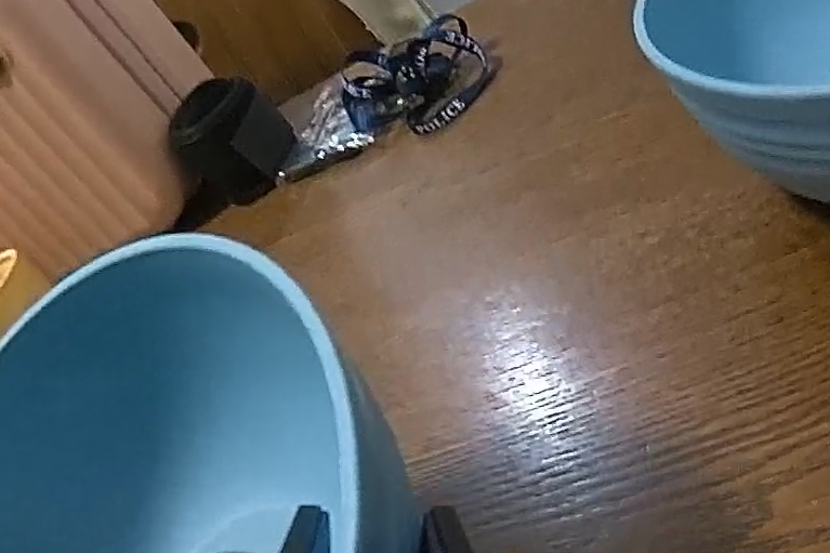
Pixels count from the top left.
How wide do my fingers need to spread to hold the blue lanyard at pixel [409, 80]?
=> Approximately 9.1 centimetres.
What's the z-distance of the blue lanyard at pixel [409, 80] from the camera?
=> About 45.2 centimetres.
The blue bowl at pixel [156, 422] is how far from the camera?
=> 20.2 centimetres or so.
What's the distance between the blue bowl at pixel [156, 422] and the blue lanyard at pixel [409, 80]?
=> roughly 31.2 centimetres
